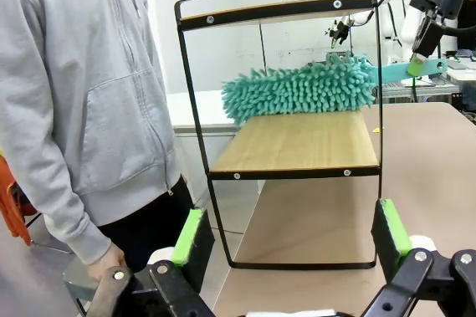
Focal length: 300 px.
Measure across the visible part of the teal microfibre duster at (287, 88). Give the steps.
Real size ≈ 27.6 cm
Opposite edges: (222, 97), (377, 77)
Size in the image = sqrt((377 - 222)^2 + (97 - 77)^2) = 156 px
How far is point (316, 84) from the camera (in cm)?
48.5
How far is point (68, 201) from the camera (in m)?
0.388
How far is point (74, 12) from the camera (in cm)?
38.9
